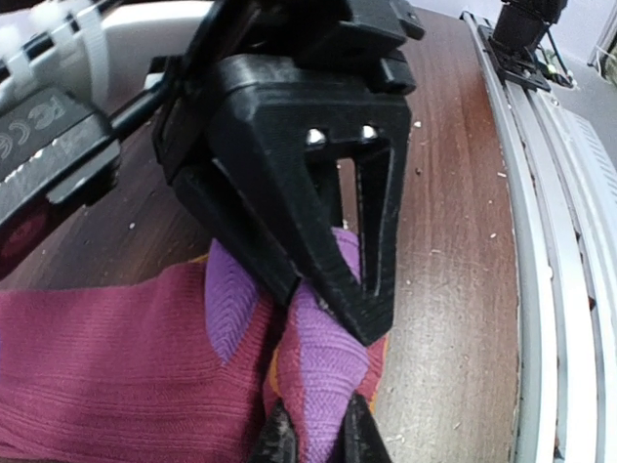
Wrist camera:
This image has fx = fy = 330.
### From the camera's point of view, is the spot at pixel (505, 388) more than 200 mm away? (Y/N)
N

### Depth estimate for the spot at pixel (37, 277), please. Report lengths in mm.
About 131 mm

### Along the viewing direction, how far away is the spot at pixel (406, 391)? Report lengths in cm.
About 11.2 cm

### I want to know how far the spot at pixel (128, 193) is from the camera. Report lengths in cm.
About 16.6 cm

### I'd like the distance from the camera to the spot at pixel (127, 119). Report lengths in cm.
About 7.4 cm

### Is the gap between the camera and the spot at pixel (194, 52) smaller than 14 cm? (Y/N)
Y

